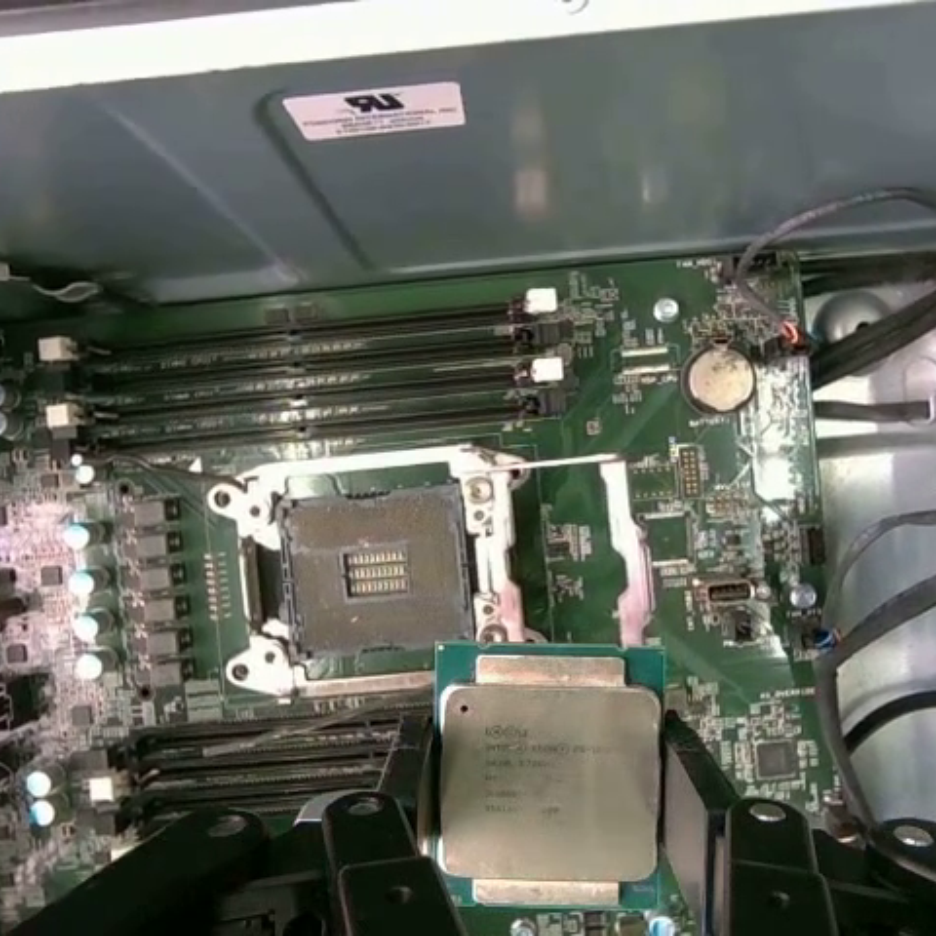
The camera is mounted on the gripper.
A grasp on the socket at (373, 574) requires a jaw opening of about 5.9 centimeters.
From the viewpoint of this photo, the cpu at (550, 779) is 14.7 centimeters away.
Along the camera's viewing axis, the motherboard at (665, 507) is 24.7 centimeters out.
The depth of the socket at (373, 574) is 24.6 centimeters.
